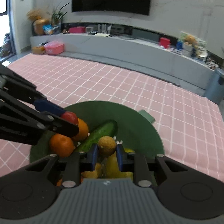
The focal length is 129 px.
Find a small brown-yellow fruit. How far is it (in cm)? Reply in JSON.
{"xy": [107, 146], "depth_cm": 14.1}
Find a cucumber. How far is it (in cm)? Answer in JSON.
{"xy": [102, 132], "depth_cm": 22.1}
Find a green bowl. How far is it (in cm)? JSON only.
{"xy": [137, 125], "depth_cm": 22.5}
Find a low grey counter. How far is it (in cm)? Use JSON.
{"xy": [126, 50], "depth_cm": 151.6}
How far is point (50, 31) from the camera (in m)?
1.781
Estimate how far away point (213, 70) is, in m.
1.124
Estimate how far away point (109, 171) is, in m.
0.174
